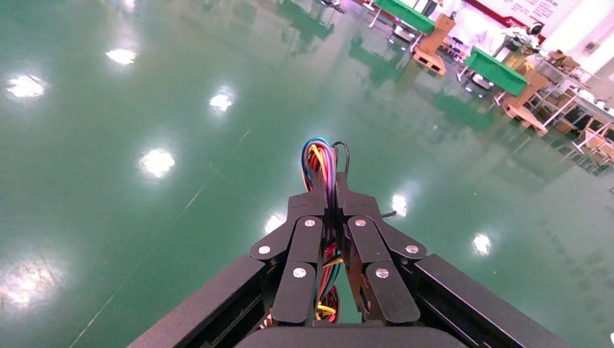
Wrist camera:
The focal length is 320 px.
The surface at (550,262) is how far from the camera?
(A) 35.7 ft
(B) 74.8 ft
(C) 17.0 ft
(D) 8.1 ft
D
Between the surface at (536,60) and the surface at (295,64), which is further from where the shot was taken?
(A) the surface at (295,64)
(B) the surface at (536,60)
B
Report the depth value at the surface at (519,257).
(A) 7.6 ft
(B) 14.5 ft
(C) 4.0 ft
A
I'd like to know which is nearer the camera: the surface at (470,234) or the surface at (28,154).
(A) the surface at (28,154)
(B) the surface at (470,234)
A
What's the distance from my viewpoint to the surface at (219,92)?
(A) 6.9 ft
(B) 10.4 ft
A
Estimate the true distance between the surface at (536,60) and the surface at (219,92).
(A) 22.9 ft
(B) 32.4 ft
A
